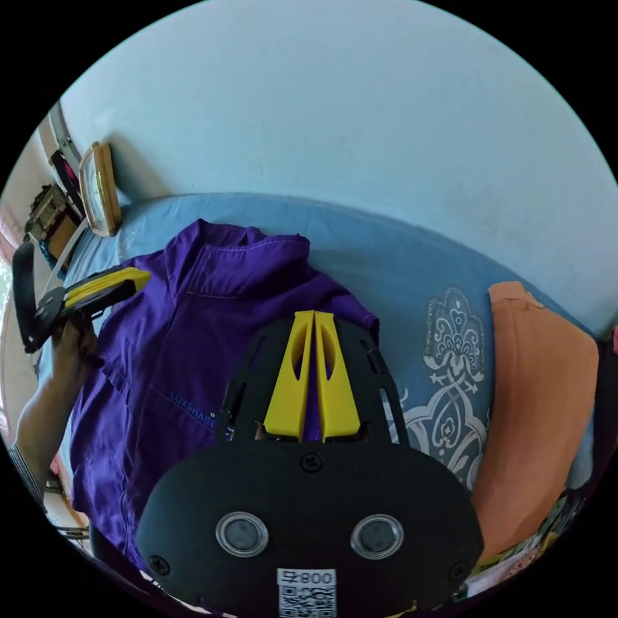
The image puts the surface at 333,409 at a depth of 64 mm.
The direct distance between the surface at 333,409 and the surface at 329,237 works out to 339 mm.
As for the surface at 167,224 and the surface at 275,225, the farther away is the surface at 167,224.
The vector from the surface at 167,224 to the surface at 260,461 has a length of 653 mm.
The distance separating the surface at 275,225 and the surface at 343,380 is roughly 375 mm.
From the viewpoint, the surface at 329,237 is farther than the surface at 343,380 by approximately 276 mm.
